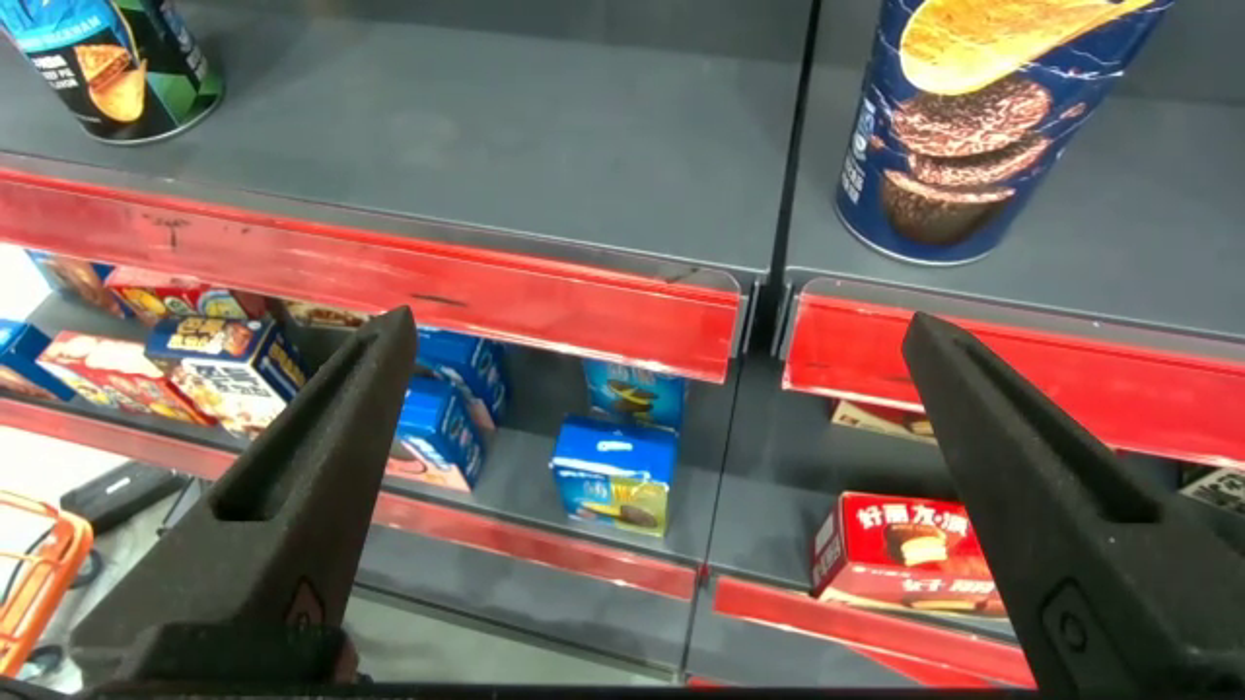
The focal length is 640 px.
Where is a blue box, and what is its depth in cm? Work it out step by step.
Pixel: (611, 463)
Edges: (550, 466), (669, 483)
Size in the image = √((669 - 550)² + (483 - 466)²) = 120 px
Actual size ≈ 9.7 cm
Distance = focal length · actual size / size in the image = 640 · 9.7 / 120 = 51.7 cm
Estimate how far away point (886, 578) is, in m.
0.49
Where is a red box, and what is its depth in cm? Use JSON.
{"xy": [897, 551], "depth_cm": 48.2}
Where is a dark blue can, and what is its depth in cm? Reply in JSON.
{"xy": [993, 74], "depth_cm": 19.3}
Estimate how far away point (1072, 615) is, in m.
0.08
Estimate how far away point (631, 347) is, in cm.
27.6
